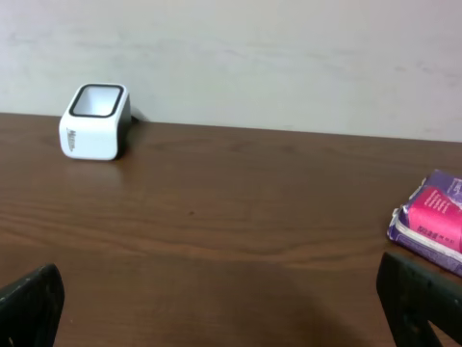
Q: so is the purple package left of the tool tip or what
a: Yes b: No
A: b
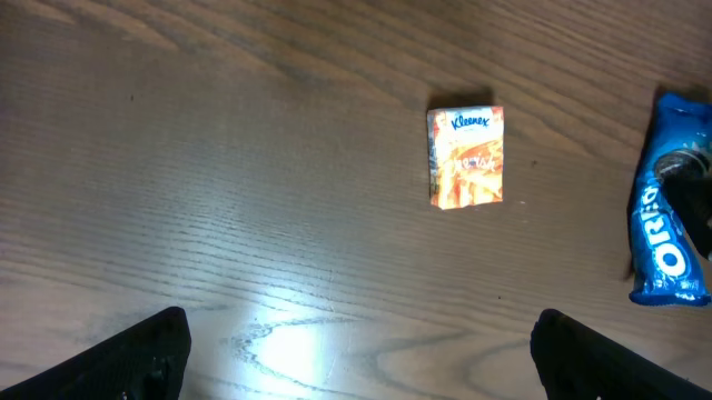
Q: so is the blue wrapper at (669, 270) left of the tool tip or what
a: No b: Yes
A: a
